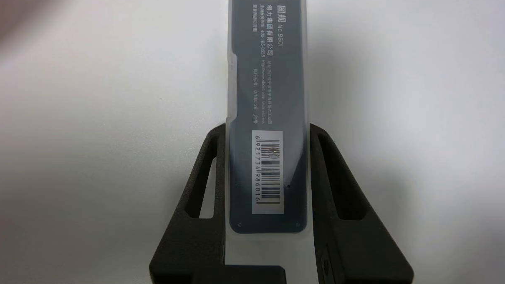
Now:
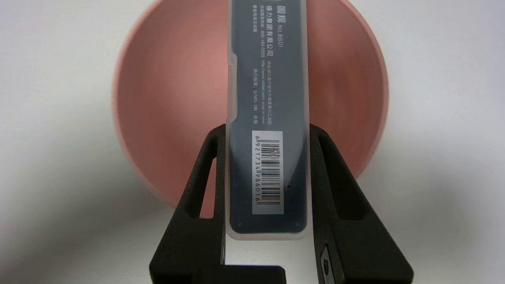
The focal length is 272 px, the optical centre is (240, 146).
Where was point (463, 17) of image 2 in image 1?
out of view
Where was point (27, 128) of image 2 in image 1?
out of view
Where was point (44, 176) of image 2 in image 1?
out of view
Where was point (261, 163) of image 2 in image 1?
moved
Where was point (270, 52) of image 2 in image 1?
moved
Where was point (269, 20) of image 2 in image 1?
moved
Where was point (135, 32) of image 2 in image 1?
out of view
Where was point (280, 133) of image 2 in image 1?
moved
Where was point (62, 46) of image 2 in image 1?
out of view
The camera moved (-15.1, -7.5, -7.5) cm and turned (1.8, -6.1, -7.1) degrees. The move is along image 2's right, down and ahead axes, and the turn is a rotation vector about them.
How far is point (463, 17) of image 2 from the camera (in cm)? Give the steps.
Match in image 1: out of view, so can't triangulate
Estimated depth ≈ 24.0 cm
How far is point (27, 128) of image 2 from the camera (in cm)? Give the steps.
Match in image 1: out of view, so can't triangulate
Estimated depth ≈ 22.8 cm
